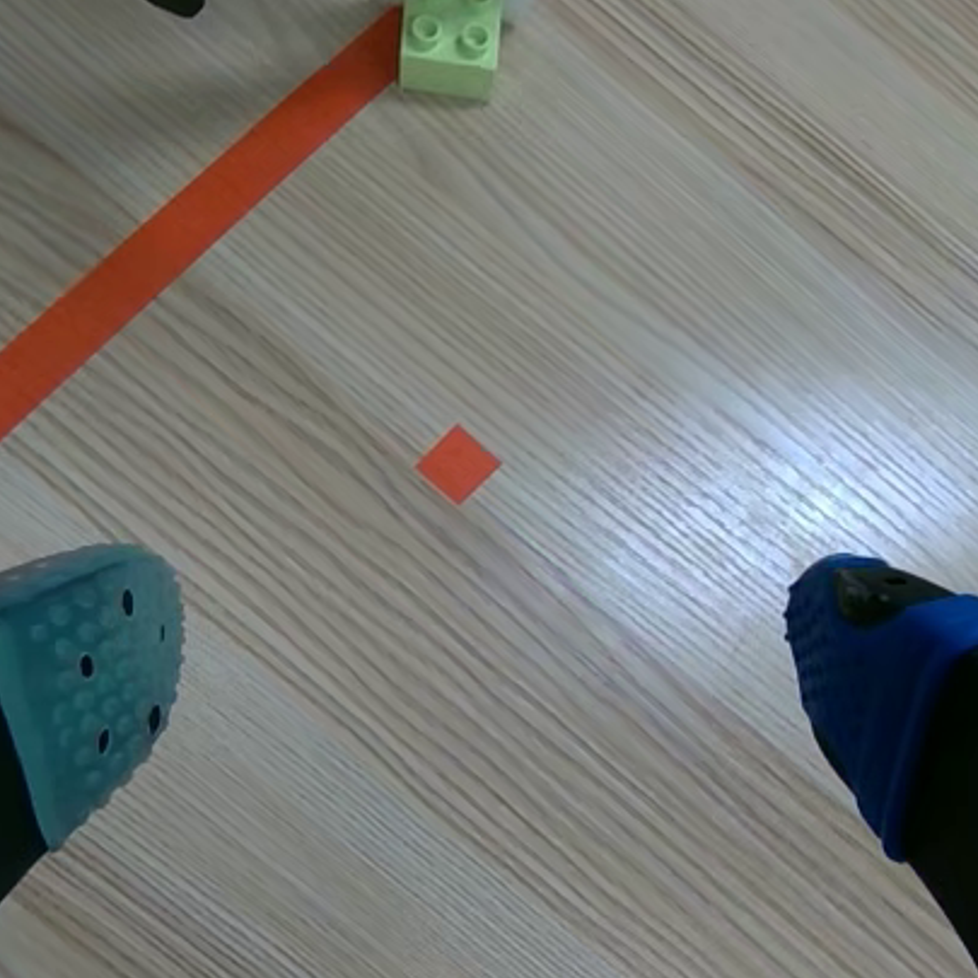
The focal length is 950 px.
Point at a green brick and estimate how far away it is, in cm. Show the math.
Location: (447, 22)
Opposite edges: (401, 36), (495, 44)
Size in pixels = √((495 - 401)² + (44 - 36)²) = 94 px
Physical size ≈ 3.2 cm
Depth = focal length · physical size / size in pixels = 950 · 3.2 / 94 = 32.3 cm
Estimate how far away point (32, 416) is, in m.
0.28
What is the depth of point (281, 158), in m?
0.32
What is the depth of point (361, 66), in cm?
33.1
